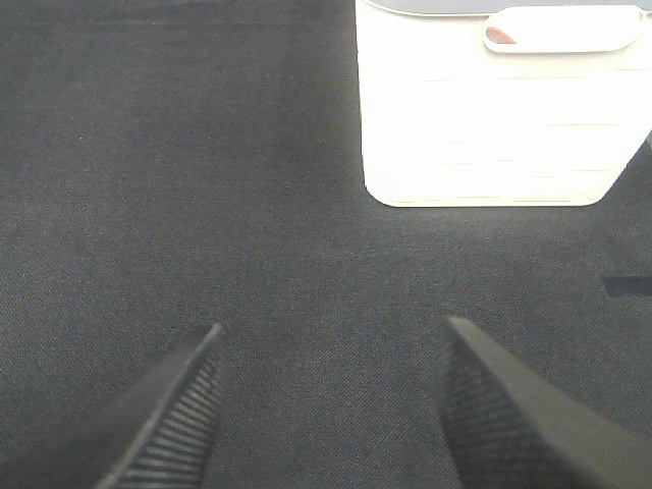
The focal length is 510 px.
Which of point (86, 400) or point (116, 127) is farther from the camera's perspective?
point (116, 127)

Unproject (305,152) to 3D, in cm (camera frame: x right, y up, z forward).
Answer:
(-2.1, 7.5, 50.8)

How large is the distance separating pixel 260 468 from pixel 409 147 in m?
0.247

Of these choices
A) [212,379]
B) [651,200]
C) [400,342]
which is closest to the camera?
[212,379]

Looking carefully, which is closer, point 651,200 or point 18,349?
point 18,349

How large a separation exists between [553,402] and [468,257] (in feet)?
1.152

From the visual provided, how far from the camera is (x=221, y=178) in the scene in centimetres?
48.6

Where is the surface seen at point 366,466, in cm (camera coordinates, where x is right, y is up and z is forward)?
(2.5, -15.1, 32.4)

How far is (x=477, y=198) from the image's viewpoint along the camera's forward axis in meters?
0.441

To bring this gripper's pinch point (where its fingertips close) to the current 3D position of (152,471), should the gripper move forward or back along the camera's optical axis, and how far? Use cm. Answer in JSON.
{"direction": "back", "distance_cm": 4.7}

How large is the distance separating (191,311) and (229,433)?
100 mm

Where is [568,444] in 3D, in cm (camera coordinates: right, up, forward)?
(3.2, -2.9, 6.9)

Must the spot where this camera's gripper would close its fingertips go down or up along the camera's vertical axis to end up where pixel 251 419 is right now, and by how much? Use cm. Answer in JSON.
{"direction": "down", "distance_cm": 9.8}

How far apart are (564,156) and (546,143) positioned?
24 mm

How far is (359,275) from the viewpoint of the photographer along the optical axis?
41.3cm

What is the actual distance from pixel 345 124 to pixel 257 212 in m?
0.145

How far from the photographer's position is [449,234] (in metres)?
0.438

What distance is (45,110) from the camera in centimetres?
55.3

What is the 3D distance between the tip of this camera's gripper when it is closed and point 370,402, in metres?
0.246

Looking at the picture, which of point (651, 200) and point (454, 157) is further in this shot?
point (651, 200)

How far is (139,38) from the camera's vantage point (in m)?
0.638

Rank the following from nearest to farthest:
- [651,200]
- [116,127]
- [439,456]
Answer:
[439,456] → [651,200] → [116,127]

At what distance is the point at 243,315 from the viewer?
0.393 metres

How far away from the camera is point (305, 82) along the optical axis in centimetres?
57.9

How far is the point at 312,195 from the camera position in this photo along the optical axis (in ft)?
1.544

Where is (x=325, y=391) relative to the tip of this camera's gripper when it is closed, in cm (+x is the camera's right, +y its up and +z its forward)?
(-0.1, -8.3, 23.4)

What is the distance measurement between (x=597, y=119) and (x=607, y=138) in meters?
0.024
